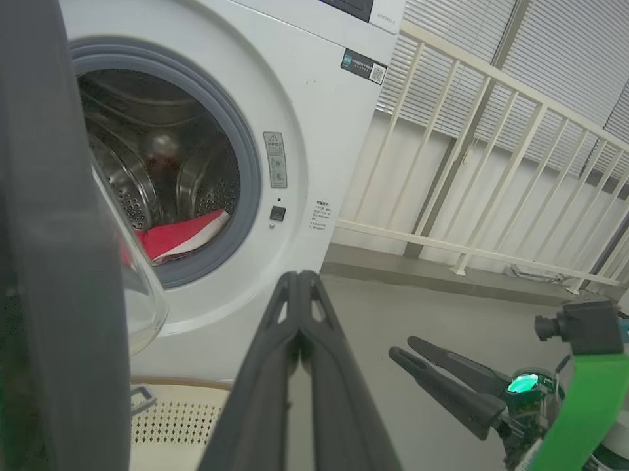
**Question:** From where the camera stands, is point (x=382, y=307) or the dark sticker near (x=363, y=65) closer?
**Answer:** the dark sticker near (x=363, y=65)

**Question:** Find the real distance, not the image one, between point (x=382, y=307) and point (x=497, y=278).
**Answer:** roughly 3.2 feet

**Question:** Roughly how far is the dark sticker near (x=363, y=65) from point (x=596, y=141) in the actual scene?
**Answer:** roughly 6.9 feet

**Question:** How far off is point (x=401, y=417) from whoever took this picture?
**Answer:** roughly 2.6 feet

